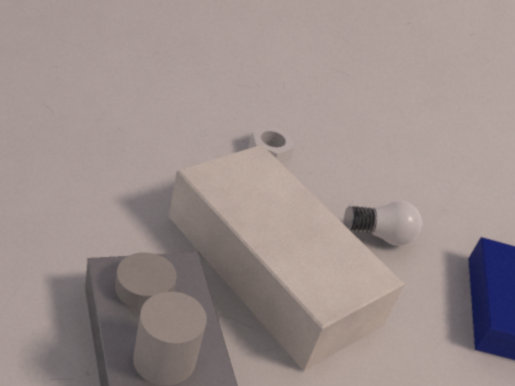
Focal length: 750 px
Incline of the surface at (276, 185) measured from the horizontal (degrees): 0°
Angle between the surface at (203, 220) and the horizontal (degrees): 90°
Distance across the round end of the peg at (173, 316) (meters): 0.021 m
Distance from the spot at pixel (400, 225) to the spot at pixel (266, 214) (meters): 0.068 m
